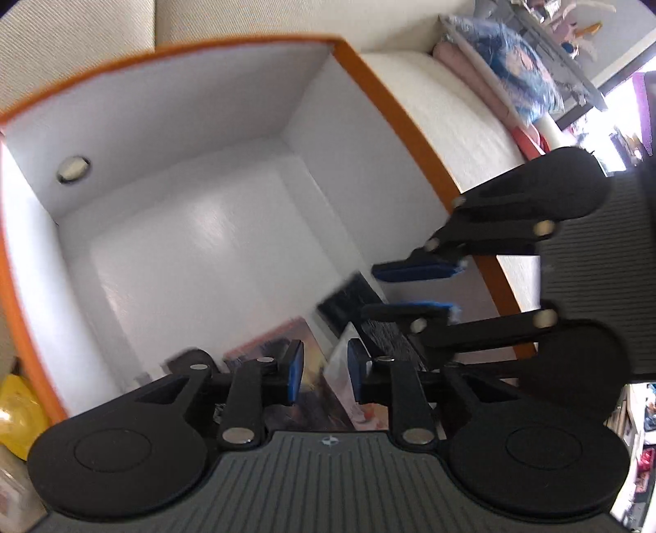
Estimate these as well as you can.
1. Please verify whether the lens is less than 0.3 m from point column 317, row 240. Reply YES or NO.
YES
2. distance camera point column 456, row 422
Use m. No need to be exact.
approx. 0.07 m
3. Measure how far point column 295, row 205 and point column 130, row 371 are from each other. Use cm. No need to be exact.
approx. 17 cm
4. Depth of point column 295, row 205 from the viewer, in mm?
approx. 231 mm
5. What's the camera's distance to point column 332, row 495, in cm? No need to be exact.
approx. 4 cm
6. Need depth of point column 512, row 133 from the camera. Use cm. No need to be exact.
approx. 52 cm
